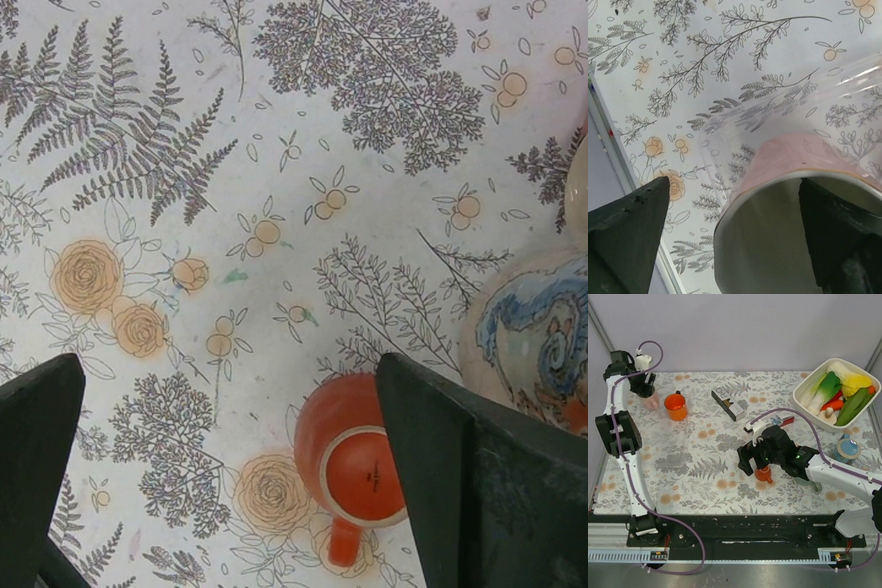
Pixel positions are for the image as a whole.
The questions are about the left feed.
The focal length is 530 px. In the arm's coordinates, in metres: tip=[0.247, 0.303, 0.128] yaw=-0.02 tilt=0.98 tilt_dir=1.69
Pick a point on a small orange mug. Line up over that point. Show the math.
Small orange mug: pixel (350, 466)
Spot straight below the gripper: (280, 357)
Gap right in the picture: about 0.033 m
Gap up in the picture: about -0.040 m
Picture right, in the arm's axes = (cos(yaw), sin(yaw)) = (cos(-0.02), sin(-0.02)) = (1.000, -0.020)
Picture up, in the arm's axes = (-sin(yaw), cos(yaw)) = (0.020, 1.000)
Move = gap right * picture right + gap up * picture up = 0.033 * (1.000, -0.020) + (-0.040) * (0.020, 1.000) = (0.032, -0.041) m
Target = tip + move = (0.247, 0.303) + (0.032, -0.041) = (0.279, 0.262) m
Length of the move = sqrt(0.032^2 + (-0.041)^2) = 0.052 m
Lined up before the move (within 0.02 m)? 0.052 >= 0.02, so no
